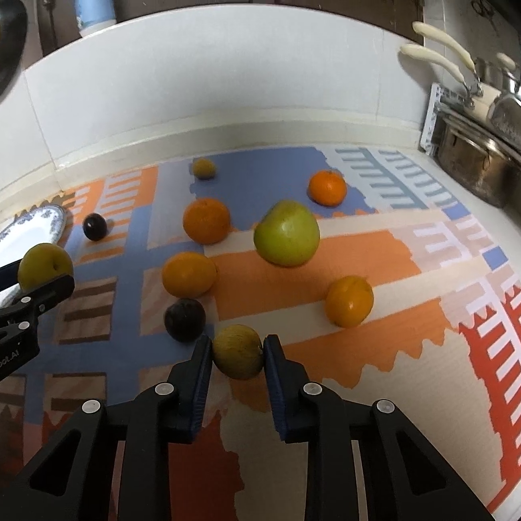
the green apple @ (288, 234) real width - 0.044 m
farther target (the dark fruit @ (185, 319), the large yellow fruit @ (237, 344)) - the dark fruit
